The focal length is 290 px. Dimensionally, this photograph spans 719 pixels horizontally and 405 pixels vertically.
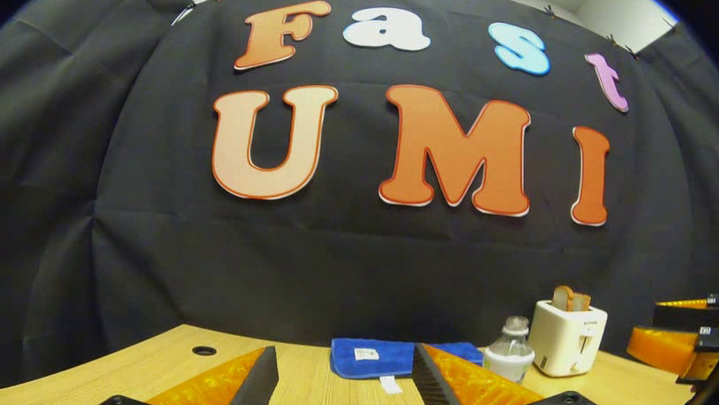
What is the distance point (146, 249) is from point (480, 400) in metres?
0.745

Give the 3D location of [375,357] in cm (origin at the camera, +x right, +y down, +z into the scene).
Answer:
(3.8, 36.4, 51.1)

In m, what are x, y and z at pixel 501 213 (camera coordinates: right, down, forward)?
(0.313, 0.021, 0.568)

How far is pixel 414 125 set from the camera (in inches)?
24.19

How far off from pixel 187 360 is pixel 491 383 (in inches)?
22.43

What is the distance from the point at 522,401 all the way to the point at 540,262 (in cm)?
61.2

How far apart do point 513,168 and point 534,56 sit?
44.8 cm

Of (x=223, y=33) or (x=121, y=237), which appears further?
(x=223, y=33)

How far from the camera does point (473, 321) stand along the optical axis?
1.862ft

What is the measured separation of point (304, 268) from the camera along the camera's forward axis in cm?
60.3

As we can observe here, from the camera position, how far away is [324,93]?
633 millimetres

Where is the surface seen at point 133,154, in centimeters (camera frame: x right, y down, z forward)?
(-57.1, -15.8, 55.1)

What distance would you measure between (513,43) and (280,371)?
1.143 meters

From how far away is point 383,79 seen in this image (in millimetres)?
648

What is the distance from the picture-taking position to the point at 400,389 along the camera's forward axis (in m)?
0.413

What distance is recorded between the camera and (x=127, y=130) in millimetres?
543

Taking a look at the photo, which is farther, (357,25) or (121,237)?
(357,25)

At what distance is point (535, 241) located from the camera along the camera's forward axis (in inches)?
21.95

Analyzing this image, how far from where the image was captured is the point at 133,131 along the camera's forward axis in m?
0.551

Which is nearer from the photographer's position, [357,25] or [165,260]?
[165,260]

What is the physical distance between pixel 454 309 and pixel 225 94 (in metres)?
0.804
